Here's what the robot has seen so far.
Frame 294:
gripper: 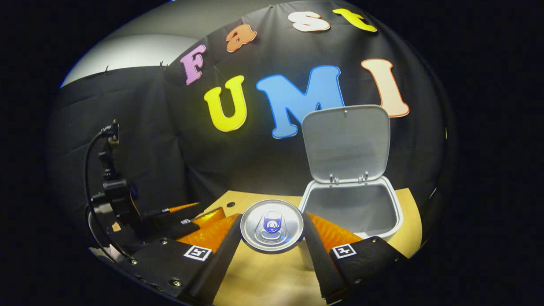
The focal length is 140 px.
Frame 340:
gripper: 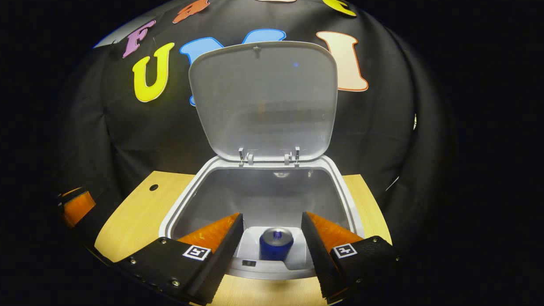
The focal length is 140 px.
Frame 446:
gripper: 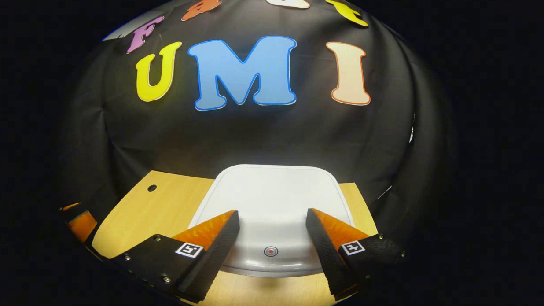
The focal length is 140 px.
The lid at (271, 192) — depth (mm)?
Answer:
Around 215 millimetres.
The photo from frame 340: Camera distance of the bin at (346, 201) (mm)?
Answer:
Somewhere near 133 millimetres.
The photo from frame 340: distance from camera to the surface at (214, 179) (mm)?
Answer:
226 millimetres, roughly.
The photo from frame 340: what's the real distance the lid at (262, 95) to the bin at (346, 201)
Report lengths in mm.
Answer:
Roughly 178 millimetres in a straight line.
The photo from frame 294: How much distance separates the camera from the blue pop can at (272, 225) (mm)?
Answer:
It's roughly 114 millimetres from the lens.
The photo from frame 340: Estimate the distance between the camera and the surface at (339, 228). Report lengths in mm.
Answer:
The surface at (339, 228) sits about 96 millimetres away.
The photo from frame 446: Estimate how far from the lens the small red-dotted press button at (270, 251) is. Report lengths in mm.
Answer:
127 millimetres.
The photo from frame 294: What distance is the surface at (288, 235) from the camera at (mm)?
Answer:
It's 107 millimetres away.
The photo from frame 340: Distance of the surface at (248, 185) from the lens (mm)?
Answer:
It's 261 millimetres away.
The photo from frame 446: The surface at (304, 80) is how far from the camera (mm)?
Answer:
402 millimetres.
